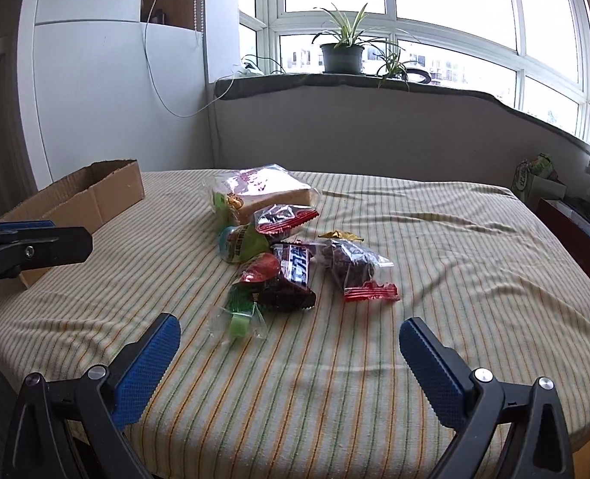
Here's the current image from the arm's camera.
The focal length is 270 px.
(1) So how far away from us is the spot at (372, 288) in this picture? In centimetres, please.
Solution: 17.8 centimetres
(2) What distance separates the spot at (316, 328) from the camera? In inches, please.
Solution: 6.6 inches
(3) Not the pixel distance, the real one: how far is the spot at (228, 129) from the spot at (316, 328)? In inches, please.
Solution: 32.7 inches
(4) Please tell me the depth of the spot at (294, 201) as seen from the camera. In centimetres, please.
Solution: 30.2 centimetres
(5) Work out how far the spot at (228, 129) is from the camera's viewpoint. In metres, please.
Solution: 0.832 metres
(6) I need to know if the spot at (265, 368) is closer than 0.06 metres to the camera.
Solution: no
